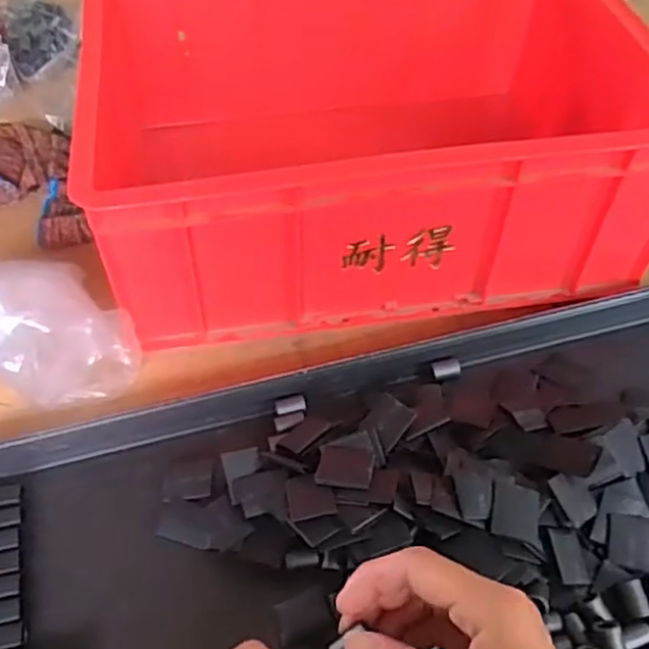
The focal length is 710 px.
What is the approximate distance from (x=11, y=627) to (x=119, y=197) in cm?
25.2

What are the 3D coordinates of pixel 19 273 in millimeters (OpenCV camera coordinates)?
(-220, -36, 504)

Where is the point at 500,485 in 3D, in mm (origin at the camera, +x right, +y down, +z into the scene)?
(101, 93, 411)

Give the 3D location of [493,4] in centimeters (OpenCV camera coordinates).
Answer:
(15.2, -28.9, 68.0)

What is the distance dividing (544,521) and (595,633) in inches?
2.49

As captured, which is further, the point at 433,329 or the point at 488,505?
the point at 433,329

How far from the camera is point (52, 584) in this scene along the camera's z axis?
40.0 cm

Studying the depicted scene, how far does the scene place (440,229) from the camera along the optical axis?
488mm

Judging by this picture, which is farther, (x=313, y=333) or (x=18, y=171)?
(x=18, y=171)

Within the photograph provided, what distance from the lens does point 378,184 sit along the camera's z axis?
17.62 inches

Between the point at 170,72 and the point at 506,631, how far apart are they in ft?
1.80

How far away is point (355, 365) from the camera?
19.46 inches

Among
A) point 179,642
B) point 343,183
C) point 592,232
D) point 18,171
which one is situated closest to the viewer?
point 179,642

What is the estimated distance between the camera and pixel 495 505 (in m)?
0.40

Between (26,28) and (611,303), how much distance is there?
67.2cm

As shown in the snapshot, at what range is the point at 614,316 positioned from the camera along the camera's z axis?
544 mm

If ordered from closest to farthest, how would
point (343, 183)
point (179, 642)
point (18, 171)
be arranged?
point (179, 642)
point (343, 183)
point (18, 171)

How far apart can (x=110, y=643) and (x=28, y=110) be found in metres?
0.60

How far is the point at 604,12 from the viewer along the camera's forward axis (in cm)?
56.0

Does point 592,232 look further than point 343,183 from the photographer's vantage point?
Yes

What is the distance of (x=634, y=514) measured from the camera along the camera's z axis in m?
0.42

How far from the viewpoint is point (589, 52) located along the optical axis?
589 millimetres

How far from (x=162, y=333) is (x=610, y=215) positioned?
31.9cm
